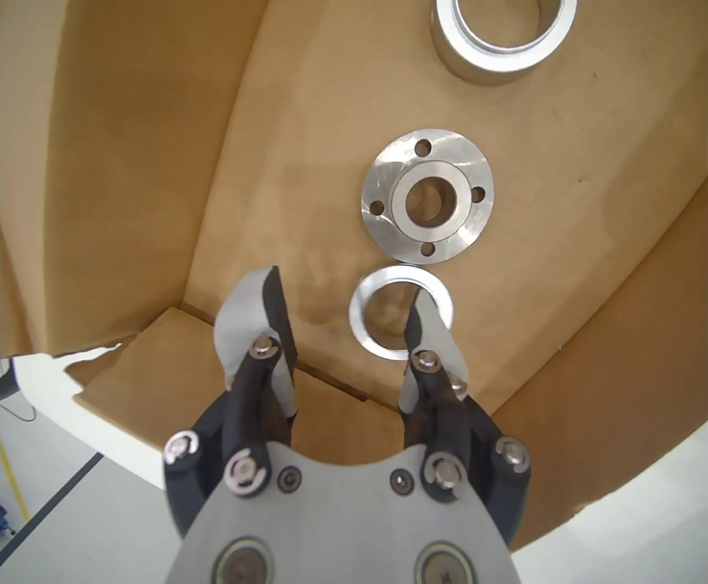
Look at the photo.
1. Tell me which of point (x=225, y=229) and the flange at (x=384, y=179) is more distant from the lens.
My answer is point (x=225, y=229).
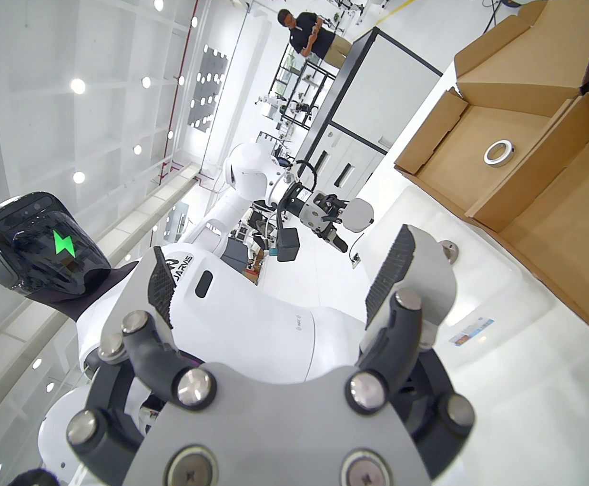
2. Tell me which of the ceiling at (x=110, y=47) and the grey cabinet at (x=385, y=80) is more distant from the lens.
My answer is the ceiling.
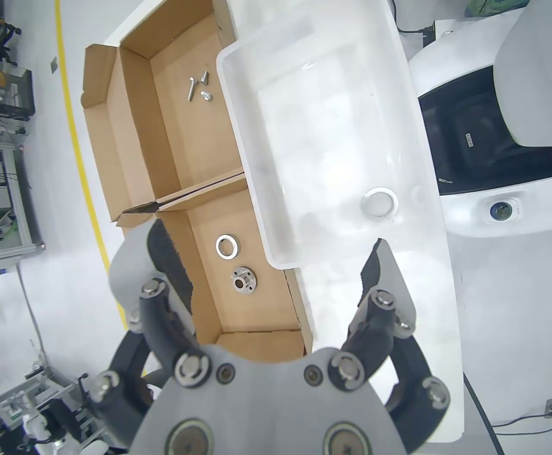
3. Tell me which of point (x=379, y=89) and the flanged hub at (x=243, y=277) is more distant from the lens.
My answer is the flanged hub at (x=243, y=277).
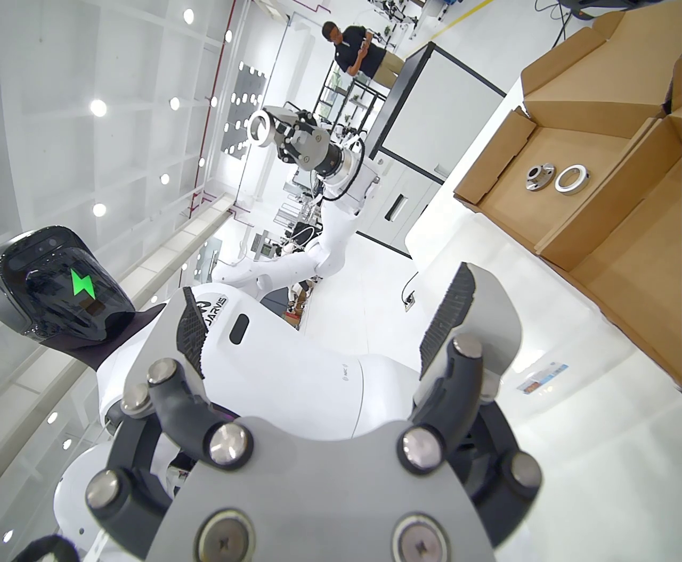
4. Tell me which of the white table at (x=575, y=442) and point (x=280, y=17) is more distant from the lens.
My answer is point (x=280, y=17).
